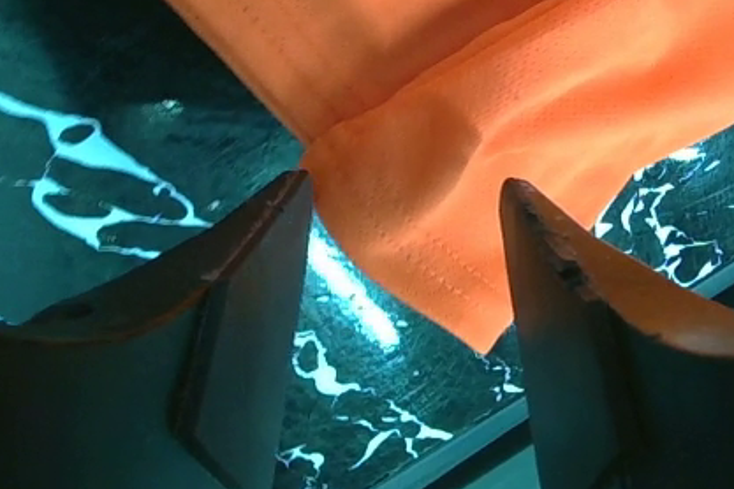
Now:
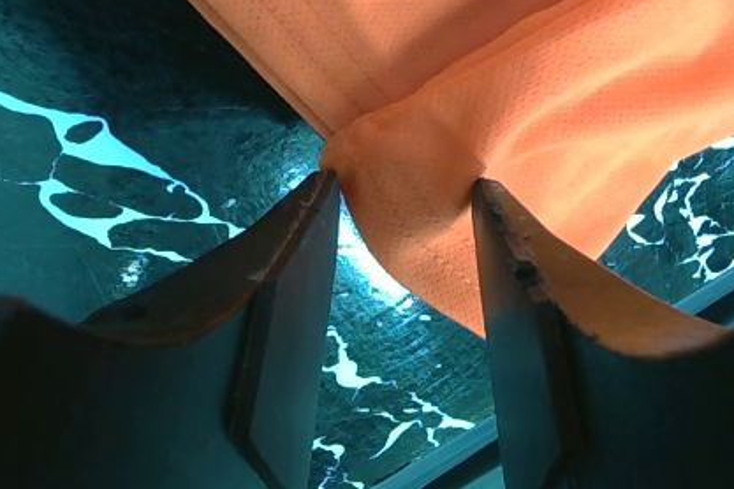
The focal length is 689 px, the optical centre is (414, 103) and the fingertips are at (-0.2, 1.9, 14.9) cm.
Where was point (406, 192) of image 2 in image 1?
[380, 193]
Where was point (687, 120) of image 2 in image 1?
[645, 128]
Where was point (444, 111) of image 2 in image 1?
[414, 117]
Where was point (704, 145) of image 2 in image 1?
[664, 154]
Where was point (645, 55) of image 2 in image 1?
[602, 64]
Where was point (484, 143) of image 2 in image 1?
[454, 146]
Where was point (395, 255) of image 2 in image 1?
[369, 256]
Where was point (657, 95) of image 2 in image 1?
[615, 103]
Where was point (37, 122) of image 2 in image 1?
[33, 124]
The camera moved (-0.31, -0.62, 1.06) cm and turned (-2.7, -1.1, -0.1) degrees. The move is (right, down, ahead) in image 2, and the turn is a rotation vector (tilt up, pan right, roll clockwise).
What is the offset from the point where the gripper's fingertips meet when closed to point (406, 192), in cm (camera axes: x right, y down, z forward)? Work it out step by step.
In image 1: (380, 193)
Lens distortion: small
Corrected for the turn = (380, 193) rotated by (2.7, 1.1, 0.1) degrees = (393, 160)
Parallax in y = 160 - 192 = -32 px
Pixels from centre = 160 - 103 = 57 px
Depth = (focal length * move down - pixels from centre * move ahead) / parallax = (689 * (-0.62) - 57 * 1.06) / (-32) = (-427.18 - 60.42) / (-32) = -487.6 / (-32) = 15.2 cm
Right of the camera = (x - centre x) * depth / focal length = (406 - 414) * 15.2 / 689 = -0.2 cm
Down from the camera = (y - centre y) * depth / focal length = (192 - 103) * 15.2 / 689 = 2.0 cm
Offset = (right, down, depth) - fingertips = (-0.2, 2.0, 15.2) - (-0.2, 1.9, 14.9) = (0.0, 0.1, 0.3) cm
Between the fingers? yes
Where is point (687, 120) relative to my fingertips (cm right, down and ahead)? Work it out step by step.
In image 1: (645, 128)
Lens distortion: small
Corrected for the turn = (645, 128) rotated by (2.7, 1.1, 0.1) degrees = (660, 96)
Parallax in x = 660 - 687 = -27 px
Pixels from centre = 660 - 414 = 246 px
Depth = (focal length * move right - pixels from centre * move ahead) / parallax = (689 * (-0.31) - 246 * 1.06) / (-27) = (-213.59 - 260.76) / (-27) = -474.35 / (-27) = 17.6 cm
Right of the camera = (x - centre x) * depth / focal length = (687 - 414) * 17.6 / 689 = 7.0 cm
Down from the camera = (y - centre y) * depth / focal length = (120 - 103) * 17.6 / 689 = 0.4 cm
Offset = (right, down, depth) - fingertips = (7.0, 0.4, 17.6) - (-0.2, 1.9, 14.9) = (7.2, -1.5, 2.7) cm
Between the fingers? no
